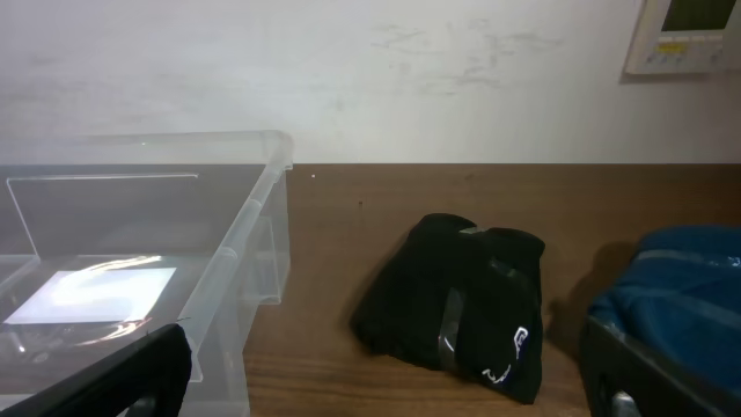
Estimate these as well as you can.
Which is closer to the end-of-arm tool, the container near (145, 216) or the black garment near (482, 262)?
the black garment

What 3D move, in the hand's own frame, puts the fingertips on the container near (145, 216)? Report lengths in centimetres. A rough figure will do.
left: 23 cm, down: 10 cm, forward: 28 cm

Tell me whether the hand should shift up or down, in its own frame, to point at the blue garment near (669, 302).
down

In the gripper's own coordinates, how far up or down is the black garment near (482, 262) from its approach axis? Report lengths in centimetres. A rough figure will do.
down: 10 cm

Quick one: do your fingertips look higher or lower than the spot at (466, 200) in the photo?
lower

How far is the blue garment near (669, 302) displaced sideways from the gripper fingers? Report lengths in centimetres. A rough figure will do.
right: 21 cm

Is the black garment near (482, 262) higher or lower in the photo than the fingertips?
higher

